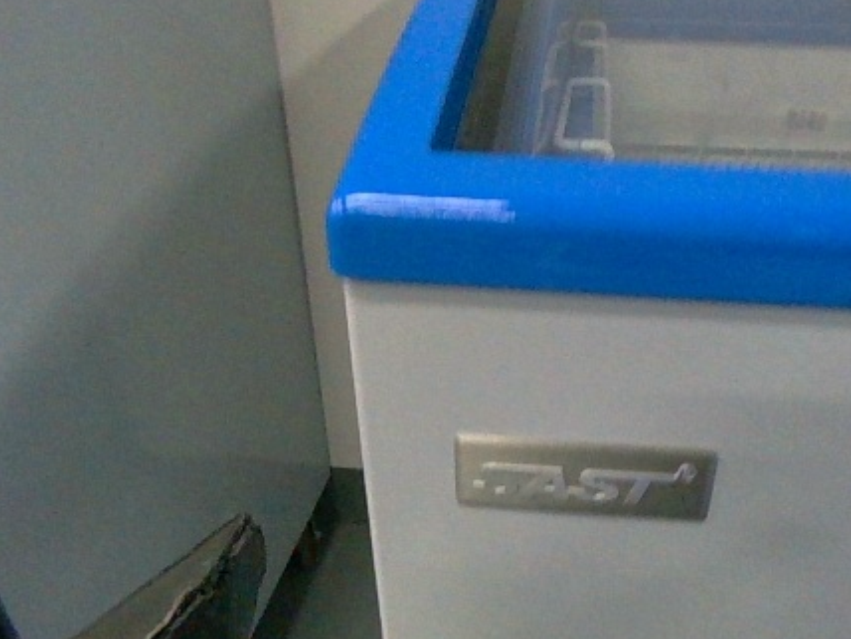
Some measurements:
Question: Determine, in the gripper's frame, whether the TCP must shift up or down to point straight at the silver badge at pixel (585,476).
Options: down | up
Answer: down

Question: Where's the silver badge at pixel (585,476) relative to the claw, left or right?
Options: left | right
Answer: right

